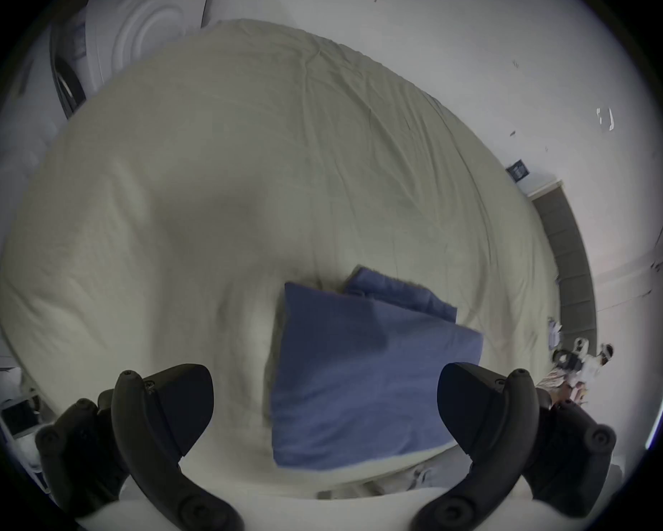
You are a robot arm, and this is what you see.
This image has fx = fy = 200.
which is nearer, point (x=239, y=277) or point (x=431, y=230) Answer: Point (x=239, y=277)
Tell me how far into the scene point (x=249, y=393) sits, measured from the camera. Give it in cm. No need to be exact. Say it as you would aloud. Answer: Fifteen centimetres
Find the distance between point (x=204, y=134) and the camera. Give it in cm. No need to be exact. Say it as you would aloud. Answer: Seventeen centimetres
Point (x=205, y=146) vs point (x=487, y=224), which is nearer the lens? Answer: Point (x=205, y=146)
